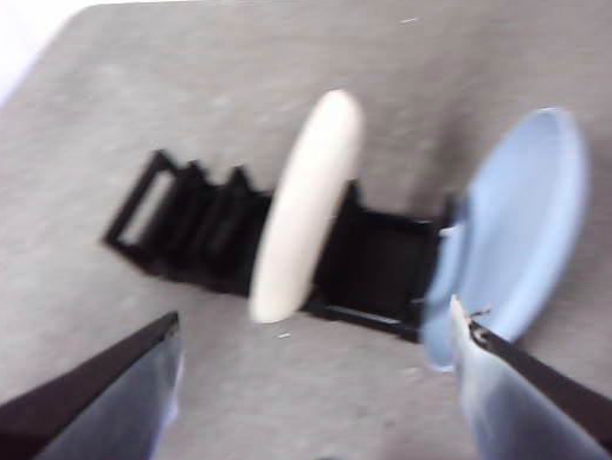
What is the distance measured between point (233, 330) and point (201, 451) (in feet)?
0.36

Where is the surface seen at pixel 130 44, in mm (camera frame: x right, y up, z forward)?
(-276, 293, 850)

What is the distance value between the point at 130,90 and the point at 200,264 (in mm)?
384

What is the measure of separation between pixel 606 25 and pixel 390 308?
38.6cm

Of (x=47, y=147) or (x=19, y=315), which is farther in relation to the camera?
(x=47, y=147)

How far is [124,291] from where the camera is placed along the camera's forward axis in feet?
1.95

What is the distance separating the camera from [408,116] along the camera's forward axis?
1.928 feet

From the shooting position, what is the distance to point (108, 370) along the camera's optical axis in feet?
0.32

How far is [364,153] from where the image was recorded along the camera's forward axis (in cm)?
58.3

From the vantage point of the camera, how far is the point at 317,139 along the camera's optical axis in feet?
1.17

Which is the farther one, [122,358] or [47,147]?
[47,147]

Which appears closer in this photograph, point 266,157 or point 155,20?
point 266,157

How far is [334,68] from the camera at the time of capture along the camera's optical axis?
2.187ft

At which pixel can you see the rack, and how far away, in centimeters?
(186,227), 58.5 centimeters

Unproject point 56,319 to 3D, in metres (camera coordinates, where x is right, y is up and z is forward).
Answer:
(-0.277, -0.099, 0.605)

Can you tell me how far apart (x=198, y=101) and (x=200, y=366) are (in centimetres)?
37.0

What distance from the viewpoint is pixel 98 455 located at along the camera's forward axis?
9.1 cm

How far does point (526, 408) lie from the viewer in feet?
0.31
